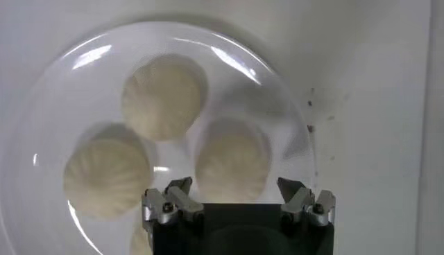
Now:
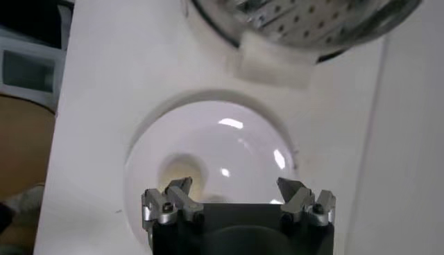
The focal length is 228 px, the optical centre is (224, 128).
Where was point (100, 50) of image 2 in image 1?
out of view
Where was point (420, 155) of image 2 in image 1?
out of view
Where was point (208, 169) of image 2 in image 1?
[154, 150]
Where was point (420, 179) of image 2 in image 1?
out of view
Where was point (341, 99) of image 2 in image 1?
[370, 11]
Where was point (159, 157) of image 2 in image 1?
[67, 138]
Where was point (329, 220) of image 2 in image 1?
on the gripper
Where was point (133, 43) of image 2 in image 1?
out of view
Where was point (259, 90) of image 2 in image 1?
[226, 10]
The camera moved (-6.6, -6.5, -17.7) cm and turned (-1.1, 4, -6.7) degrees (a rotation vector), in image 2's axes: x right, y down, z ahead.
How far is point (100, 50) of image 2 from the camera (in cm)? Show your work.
In image 1: out of view, so can't triangulate
Estimated depth ~ 38.7 cm
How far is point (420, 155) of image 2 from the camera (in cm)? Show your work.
In image 1: out of view, so can't triangulate
Estimated depth ~ 48.0 cm
